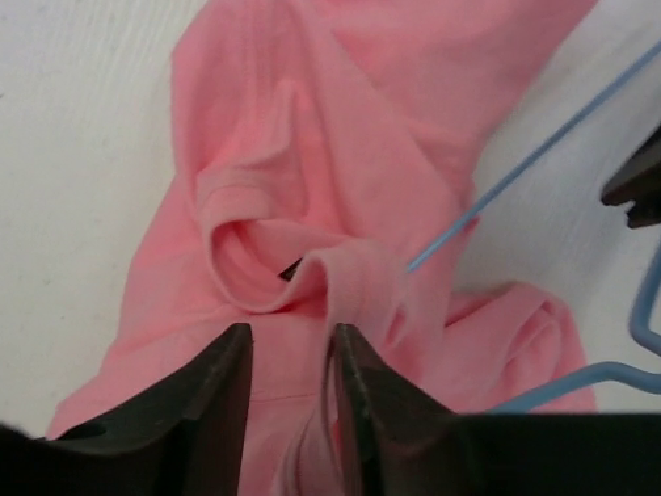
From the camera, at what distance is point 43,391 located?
27.7cm

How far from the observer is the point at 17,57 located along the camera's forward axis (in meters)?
0.262

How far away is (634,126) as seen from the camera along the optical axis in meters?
0.270

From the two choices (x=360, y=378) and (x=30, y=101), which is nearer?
(x=360, y=378)

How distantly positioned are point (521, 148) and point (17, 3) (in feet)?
0.878

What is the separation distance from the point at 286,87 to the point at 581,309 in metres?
0.193

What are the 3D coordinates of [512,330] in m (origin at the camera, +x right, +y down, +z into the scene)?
(0.088, 0.040, 0.249)

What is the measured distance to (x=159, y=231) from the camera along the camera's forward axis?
0.258 metres

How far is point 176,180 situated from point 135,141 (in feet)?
0.109

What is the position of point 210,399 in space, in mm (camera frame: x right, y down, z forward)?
(-21, 26, 87)

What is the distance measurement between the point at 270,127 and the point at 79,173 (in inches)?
4.35

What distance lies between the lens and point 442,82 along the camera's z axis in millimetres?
236

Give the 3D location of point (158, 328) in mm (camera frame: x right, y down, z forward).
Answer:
(-81, 38, 237)

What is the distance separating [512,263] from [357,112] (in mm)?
118

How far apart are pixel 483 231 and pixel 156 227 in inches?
6.67

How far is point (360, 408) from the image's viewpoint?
0.274 ft

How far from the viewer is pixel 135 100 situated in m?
0.265

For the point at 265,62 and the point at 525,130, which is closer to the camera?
the point at 265,62

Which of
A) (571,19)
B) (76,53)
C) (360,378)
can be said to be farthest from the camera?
(76,53)

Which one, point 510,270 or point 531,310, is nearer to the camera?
point 531,310

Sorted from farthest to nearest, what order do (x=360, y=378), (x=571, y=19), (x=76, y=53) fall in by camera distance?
1. (x=76, y=53)
2. (x=571, y=19)
3. (x=360, y=378)

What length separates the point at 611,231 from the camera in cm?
27.5

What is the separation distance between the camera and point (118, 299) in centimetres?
27.3
